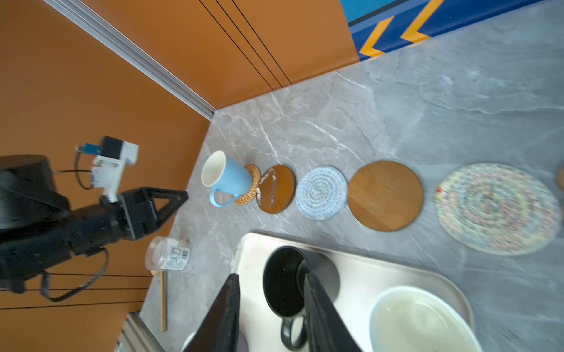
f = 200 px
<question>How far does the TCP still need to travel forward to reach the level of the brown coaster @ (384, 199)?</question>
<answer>19 centimeters in the pointing direction.</answer>
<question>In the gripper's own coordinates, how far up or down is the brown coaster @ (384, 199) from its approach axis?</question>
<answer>Shift 9 centimeters down.</answer>
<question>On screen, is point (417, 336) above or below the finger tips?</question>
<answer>Point (417, 336) appears below the finger tips in the picture.</answer>
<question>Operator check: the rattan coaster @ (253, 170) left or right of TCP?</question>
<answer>Left for the rattan coaster @ (253, 170).</answer>
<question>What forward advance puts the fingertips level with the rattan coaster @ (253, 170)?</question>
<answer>41 centimeters.</answer>
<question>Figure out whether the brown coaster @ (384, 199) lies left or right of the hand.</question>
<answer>It's right for the brown coaster @ (384, 199).</answer>
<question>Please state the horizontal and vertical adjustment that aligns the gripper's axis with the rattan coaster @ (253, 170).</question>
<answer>Shift 5 centimeters left and 15 centimeters down.</answer>
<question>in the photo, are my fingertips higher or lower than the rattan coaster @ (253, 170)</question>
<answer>In the photo, the fingertips appear lower than the rattan coaster @ (253, 170).</answer>
